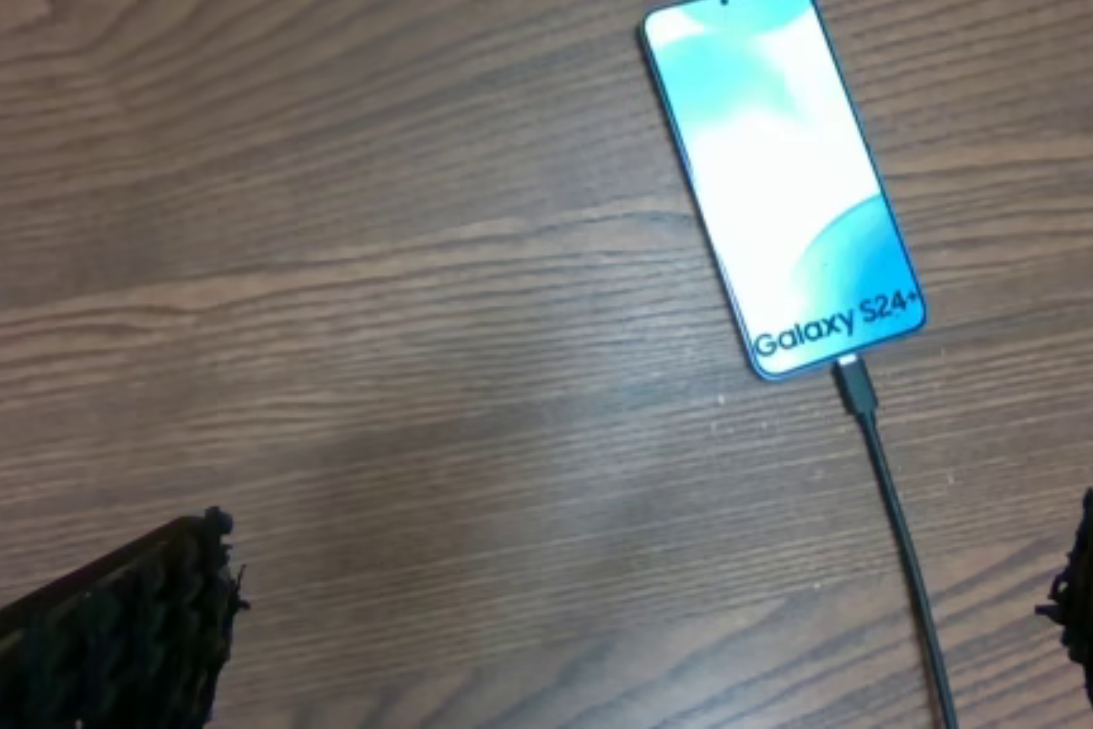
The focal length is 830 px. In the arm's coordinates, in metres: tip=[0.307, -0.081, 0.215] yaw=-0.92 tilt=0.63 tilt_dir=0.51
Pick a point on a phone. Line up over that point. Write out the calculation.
Phone: at (815, 269)
Where the gripper would land: (560, 460)
Error right in the picture: about 0.099 m
Error up in the picture: about 0.075 m
Picture right, in the arm's axes = (cos(yaw), sin(yaw)) = (cos(-0.92), sin(-0.92)) = (0.606, -0.796)
Picture up, in the arm's axes = (-sin(yaw), cos(yaw)) = (0.796, 0.606)
Move = error right * picture right + error up * picture up = 0.099 * (0.606, -0.796) + 0.075 * (0.796, 0.606) = (0.120, -0.033) m
New position = tip + move = (0.307, -0.081) + (0.120, -0.033) = (0.427, -0.114) m
Distance to move = sqrt(0.120^2 + (-0.033)^2) = 0.124 m
Lined up before the move (within 0.02 m)? 0.124 >= 0.02, so no
